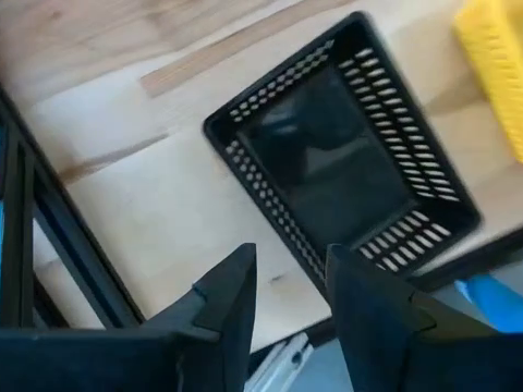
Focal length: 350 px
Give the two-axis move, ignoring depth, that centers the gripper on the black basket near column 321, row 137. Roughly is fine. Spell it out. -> Right by three centimetres, then up by one centimetre.
